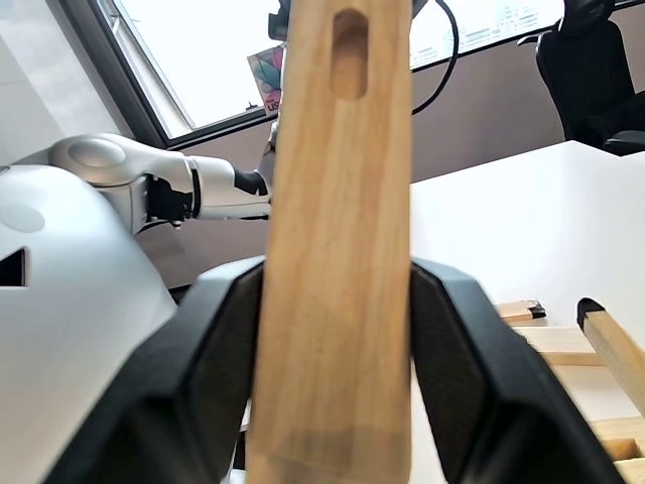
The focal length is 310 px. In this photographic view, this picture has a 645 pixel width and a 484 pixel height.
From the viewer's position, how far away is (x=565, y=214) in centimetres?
51.3

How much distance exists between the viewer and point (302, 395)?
7.9 cm

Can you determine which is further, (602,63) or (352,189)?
(602,63)

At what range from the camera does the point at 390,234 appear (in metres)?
0.09

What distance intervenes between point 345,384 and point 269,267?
3.7cm

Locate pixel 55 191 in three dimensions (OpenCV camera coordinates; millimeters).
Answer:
(-221, -53, 248)

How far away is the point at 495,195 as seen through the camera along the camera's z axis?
0.64m

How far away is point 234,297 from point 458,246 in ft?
1.71

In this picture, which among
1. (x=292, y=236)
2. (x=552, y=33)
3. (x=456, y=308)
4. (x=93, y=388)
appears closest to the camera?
(x=456, y=308)

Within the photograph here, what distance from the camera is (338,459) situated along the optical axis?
0.08m

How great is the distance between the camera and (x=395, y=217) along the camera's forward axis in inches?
3.43

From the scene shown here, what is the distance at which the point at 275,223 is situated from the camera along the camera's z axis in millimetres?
88

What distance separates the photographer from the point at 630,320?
325 mm

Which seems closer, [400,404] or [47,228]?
[400,404]

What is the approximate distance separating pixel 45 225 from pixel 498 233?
1.909 feet

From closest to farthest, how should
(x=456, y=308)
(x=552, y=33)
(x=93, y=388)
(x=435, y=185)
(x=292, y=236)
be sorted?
1. (x=456, y=308)
2. (x=292, y=236)
3. (x=93, y=388)
4. (x=435, y=185)
5. (x=552, y=33)

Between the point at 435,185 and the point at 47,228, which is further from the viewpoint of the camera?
the point at 435,185

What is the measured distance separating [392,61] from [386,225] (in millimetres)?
52

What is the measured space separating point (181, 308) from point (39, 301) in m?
0.21

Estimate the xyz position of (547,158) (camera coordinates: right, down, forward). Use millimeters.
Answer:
(505, -224, 704)

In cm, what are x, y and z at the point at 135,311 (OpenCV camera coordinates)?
(-16.1, 4.6, 25.7)

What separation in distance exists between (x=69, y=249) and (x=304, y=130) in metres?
0.23

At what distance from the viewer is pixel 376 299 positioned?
8.2 cm
